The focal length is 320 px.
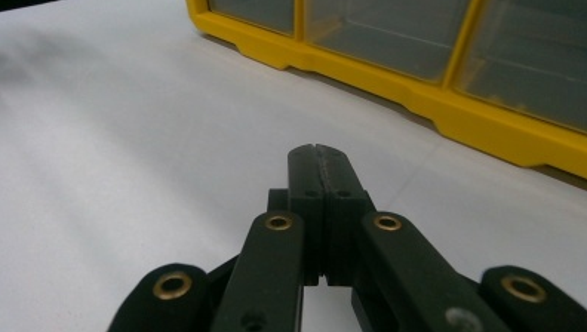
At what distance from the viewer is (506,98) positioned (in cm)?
18.3

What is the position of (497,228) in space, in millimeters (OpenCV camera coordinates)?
(99, 31, 158)

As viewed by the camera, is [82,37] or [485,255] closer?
[485,255]

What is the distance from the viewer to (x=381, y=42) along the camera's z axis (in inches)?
8.47

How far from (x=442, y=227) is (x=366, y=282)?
99 millimetres

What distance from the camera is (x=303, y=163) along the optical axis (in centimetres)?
10.3

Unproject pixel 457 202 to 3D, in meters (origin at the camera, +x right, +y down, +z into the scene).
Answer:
(0.086, 0.019, 0.170)

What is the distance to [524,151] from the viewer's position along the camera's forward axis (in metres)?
0.181

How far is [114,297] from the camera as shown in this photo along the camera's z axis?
0.131m

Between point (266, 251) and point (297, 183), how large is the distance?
0.029 m

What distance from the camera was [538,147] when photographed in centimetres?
17.6

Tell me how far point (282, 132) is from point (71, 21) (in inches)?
12.87

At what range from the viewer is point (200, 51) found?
30.8 cm

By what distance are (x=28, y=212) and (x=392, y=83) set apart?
22.4cm

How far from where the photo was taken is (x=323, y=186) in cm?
8.9

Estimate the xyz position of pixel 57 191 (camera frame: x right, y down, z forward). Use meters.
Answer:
(-0.130, 0.014, 0.173)

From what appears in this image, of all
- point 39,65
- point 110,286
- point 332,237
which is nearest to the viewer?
point 332,237

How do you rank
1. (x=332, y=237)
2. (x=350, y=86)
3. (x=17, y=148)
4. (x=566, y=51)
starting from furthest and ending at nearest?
(x=350, y=86), (x=17, y=148), (x=566, y=51), (x=332, y=237)

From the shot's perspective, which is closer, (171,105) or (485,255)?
(485,255)

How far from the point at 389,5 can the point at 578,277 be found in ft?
0.562

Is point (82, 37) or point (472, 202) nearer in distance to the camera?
point (472, 202)

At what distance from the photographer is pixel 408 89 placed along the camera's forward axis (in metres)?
0.210

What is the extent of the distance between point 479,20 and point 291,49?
0.434 ft
